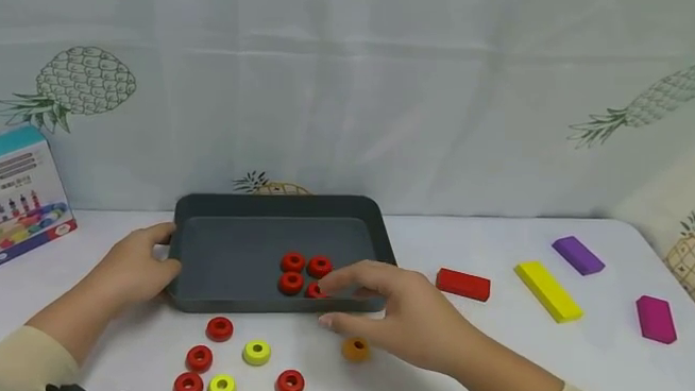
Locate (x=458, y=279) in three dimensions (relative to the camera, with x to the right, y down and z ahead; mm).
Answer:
(136, 117, 627)

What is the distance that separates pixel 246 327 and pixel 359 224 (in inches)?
8.81

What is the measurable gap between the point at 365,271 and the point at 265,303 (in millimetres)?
177

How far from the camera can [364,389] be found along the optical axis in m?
0.490

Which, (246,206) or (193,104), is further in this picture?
(246,206)

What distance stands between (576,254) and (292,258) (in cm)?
37.8

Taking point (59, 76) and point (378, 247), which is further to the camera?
point (378, 247)

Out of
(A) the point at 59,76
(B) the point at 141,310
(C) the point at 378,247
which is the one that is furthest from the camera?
(C) the point at 378,247

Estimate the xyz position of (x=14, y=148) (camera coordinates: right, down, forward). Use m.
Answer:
(-0.341, -0.056, 0.456)

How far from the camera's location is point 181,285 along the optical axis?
21.32 inches

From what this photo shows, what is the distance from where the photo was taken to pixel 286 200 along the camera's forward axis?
2.187 feet

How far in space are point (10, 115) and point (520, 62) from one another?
0.516m

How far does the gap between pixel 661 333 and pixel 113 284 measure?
0.614 meters

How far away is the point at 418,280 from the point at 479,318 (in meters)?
0.206

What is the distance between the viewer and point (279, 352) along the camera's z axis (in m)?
0.511

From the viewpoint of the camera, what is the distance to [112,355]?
0.458 m

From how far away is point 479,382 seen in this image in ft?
1.233

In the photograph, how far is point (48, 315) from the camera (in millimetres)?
368

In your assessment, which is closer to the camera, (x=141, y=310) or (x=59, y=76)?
(x=59, y=76)

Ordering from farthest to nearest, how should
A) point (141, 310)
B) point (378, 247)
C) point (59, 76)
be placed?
point (378, 247), point (141, 310), point (59, 76)

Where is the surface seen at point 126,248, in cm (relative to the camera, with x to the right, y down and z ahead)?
(-22.2, 5.8, 45.7)

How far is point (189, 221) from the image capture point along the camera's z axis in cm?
63.1

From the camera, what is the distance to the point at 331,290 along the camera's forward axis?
45.1 cm
